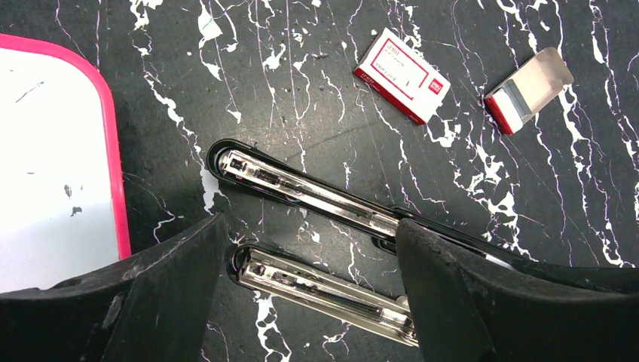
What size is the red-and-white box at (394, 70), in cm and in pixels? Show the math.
Actual size ~ 7.0 cm
Opposite edges: (368, 49), (439, 106)
Size in the image = sqrt((439 - 368)**2 + (106 - 49)**2) = 91 px
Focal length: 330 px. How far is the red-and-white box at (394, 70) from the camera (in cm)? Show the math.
Depth = focal length * actual size / size in the image = 330 * 7.0 / 91 = 25.4 cm
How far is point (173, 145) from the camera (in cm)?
21.8
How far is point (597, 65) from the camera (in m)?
0.303
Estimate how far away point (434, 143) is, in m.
0.265
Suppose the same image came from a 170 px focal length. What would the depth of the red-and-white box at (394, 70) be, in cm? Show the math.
Depth = focal length * actual size / size in the image = 170 * 7.0 / 91 = 13.1 cm
